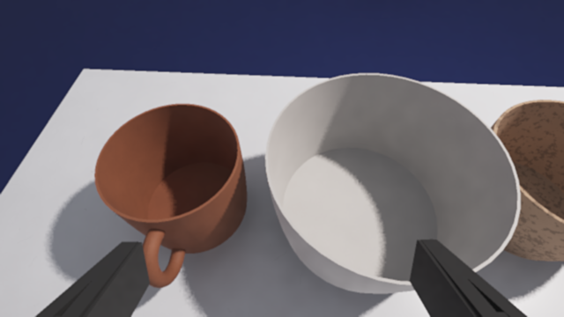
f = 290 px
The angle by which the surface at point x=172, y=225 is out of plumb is 0 deg.
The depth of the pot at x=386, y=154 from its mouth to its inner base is 8.3 cm.
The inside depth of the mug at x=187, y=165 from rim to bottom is 7.6 cm.
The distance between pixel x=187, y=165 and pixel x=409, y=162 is 20.8 cm.
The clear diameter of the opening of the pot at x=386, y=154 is 14.9 cm.
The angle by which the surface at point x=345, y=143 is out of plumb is 10 deg.
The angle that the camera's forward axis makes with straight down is 33 deg.
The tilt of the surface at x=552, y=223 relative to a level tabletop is 89 deg.
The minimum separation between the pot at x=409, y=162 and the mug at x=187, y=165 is 1.9 cm.
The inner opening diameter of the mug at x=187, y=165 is 9.2 cm.
